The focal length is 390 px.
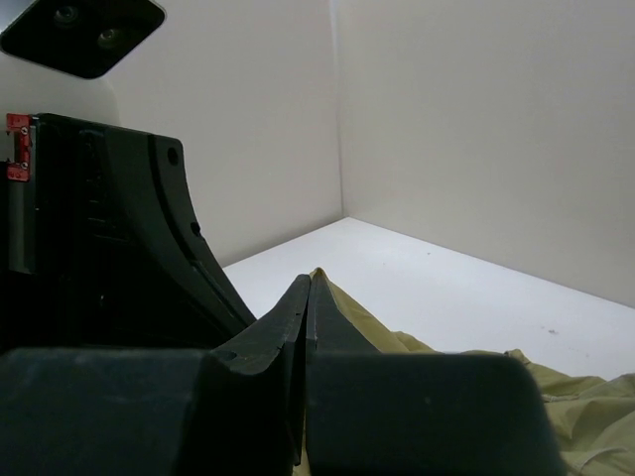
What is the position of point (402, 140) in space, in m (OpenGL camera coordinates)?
(0.165, 0.206, -0.843)

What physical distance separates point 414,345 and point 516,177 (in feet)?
1.22

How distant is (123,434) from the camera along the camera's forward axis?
0.096 ft

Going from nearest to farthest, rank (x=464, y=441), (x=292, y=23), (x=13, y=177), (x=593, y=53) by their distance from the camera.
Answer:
(x=464, y=441), (x=13, y=177), (x=593, y=53), (x=292, y=23)

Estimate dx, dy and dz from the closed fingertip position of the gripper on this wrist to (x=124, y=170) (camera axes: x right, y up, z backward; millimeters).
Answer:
(-62, 41, 18)

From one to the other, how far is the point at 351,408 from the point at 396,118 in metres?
0.86

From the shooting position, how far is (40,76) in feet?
0.41

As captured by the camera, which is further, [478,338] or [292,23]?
[292,23]

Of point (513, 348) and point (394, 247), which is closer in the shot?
point (513, 348)

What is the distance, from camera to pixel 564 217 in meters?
0.65

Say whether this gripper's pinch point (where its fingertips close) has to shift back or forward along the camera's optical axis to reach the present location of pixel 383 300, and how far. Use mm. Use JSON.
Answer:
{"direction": "forward", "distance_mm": 532}

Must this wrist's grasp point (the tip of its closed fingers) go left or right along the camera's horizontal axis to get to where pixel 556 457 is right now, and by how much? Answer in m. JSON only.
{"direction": "right", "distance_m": 0.023}

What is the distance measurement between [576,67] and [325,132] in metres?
0.54

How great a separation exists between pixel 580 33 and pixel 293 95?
537 mm

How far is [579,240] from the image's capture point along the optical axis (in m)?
0.64

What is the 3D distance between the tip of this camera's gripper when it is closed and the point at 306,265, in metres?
0.67

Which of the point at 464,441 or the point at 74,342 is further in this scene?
the point at 74,342

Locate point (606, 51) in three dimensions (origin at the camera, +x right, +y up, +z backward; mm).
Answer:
(387, 254, -532)

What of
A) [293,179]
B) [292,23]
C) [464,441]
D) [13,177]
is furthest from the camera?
[293,179]

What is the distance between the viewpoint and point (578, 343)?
54.6 cm

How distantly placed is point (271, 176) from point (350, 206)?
253mm

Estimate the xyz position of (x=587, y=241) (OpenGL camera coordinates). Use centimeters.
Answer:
(42.7, -1.0, -62.9)

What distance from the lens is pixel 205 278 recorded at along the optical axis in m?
0.15

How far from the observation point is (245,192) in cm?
84.8

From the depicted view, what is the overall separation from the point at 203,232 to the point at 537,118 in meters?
0.65

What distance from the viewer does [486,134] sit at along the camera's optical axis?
0.70 meters

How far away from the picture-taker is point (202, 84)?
28.37 inches
